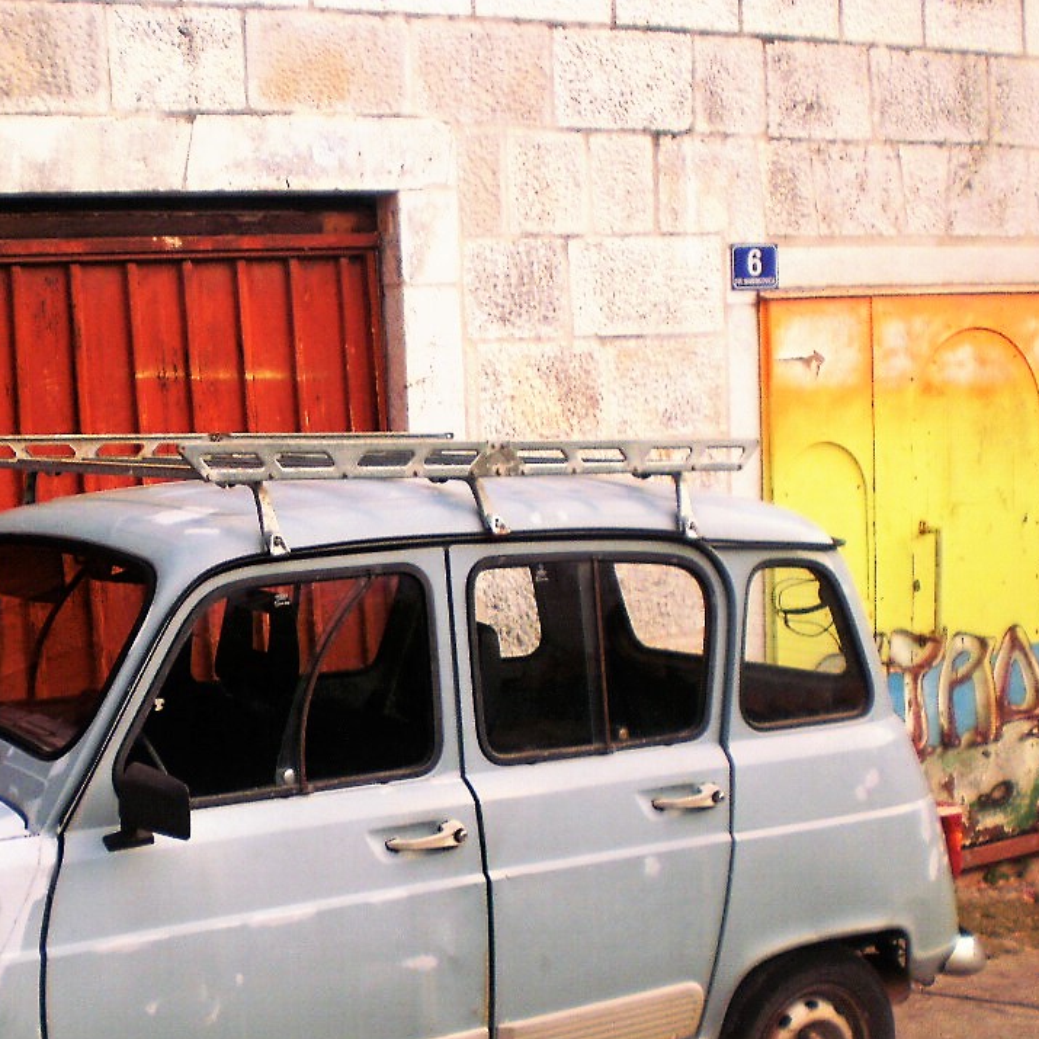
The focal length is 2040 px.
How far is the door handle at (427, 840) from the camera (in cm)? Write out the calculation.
Edge pixels: (387, 850), (466, 827)
Real size ≈ 15.4 cm
Apparent size = √((466 - 387)² + (850 - 827)²) = 82 px
Distance = focal length × real size / apparent size = 2040 × 15.4 / 82 = 383.1 cm
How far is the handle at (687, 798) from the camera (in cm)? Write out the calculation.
Edge pixels: (651, 807), (724, 793)
Real size ≈ 15.2 cm
Apparent size = √((724 - 651)² + (807 - 793)²) = 74 px
Distance = focal length × real size / apparent size = 2040 × 15.2 / 74 = 419.0 cm
